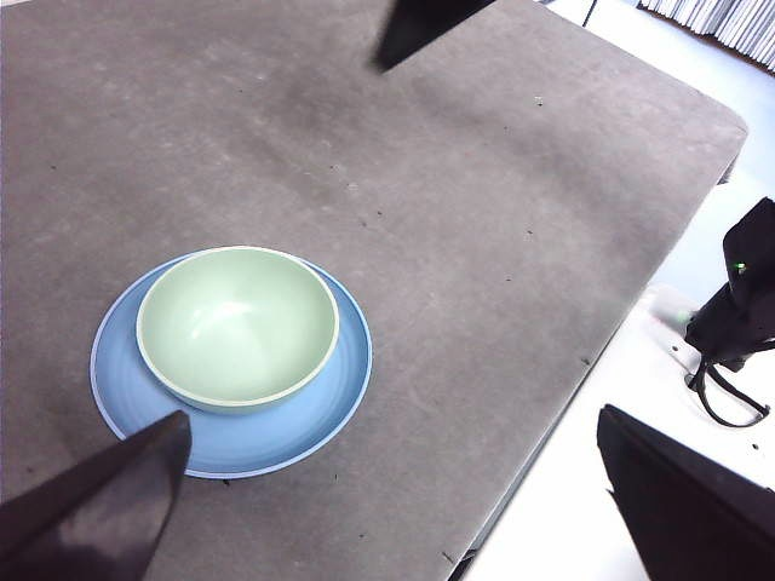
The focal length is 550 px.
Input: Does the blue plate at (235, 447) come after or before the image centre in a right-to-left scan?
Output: after
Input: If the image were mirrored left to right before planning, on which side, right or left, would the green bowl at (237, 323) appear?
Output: right
